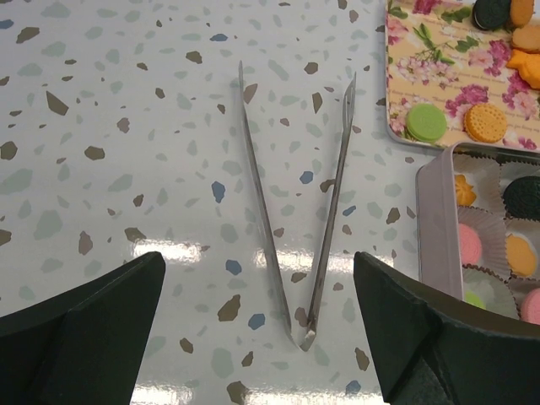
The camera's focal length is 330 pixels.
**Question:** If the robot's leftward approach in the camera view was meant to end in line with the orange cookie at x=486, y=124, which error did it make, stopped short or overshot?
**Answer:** Overshot.

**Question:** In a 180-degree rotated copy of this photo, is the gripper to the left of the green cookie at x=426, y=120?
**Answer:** No.

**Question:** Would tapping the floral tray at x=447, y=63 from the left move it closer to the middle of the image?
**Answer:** No.

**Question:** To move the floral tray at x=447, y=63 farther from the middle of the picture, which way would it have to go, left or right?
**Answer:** Right.

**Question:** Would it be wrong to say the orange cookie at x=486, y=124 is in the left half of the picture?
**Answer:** Yes.

